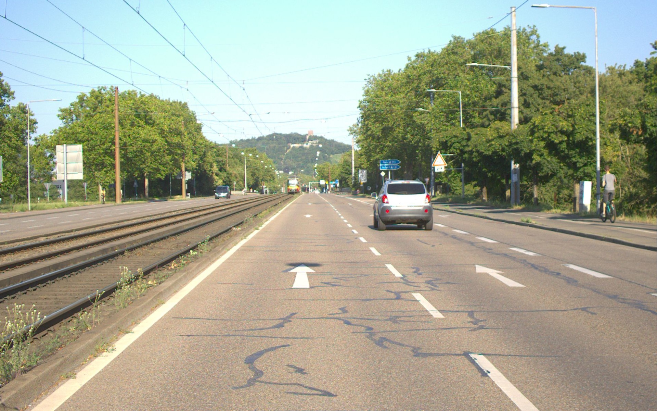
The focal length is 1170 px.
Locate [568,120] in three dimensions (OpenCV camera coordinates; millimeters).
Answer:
(10371, -3429, 50188)

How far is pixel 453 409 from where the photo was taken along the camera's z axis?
7971 mm

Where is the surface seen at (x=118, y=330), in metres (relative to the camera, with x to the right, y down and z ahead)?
(-2.00, 1.24, 11.29)

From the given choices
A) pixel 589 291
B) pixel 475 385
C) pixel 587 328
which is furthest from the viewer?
pixel 589 291

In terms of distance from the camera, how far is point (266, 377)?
9.09m

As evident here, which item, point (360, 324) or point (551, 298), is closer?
point (360, 324)

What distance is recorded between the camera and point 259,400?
8184 mm

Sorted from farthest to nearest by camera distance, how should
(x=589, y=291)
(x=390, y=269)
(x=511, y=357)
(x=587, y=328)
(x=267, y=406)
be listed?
(x=390, y=269)
(x=589, y=291)
(x=587, y=328)
(x=511, y=357)
(x=267, y=406)

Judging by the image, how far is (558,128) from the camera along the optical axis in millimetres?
50446

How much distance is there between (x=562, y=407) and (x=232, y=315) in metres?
6.00

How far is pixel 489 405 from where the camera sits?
8.08 m

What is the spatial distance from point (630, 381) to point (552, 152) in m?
53.3

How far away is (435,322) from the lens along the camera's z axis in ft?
42.2

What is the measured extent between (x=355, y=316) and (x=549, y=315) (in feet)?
7.37

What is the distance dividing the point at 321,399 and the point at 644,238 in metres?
23.1

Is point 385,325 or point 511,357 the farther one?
point 385,325

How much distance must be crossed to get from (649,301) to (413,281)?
4.18 meters

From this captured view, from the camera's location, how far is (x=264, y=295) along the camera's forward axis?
15.7m

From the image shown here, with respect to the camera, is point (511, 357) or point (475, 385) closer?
point (475, 385)

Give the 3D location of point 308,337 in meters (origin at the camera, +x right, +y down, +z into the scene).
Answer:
(-0.18, 1.33, 11.54)

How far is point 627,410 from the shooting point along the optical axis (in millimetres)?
8011

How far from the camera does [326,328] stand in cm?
1226

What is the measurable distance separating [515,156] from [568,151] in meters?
17.6
